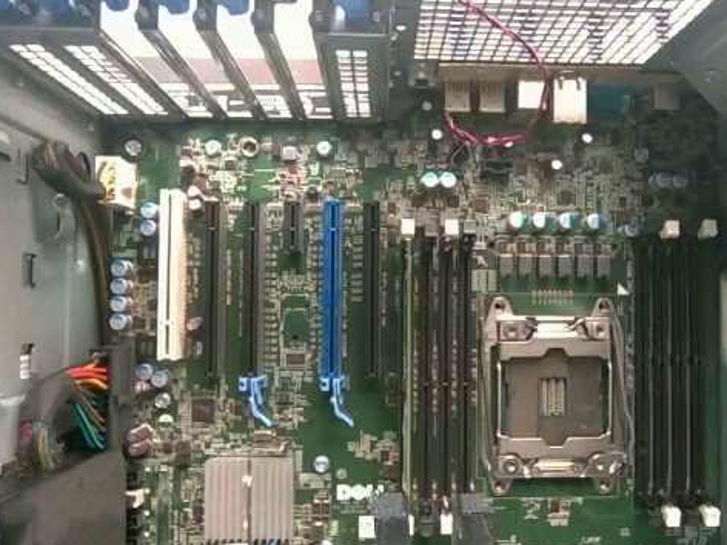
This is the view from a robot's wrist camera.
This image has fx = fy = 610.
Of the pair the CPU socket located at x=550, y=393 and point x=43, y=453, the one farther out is the CPU socket located at x=550, y=393.
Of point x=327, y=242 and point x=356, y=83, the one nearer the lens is point x=356, y=83.
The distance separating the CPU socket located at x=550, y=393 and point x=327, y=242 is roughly 14 centimeters.
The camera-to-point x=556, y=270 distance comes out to 32 centimeters.
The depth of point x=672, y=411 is 31 centimeters.
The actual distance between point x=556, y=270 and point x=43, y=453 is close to 25 centimeters.
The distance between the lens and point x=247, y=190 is 33 centimeters.
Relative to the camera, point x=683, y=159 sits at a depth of 32 centimeters.
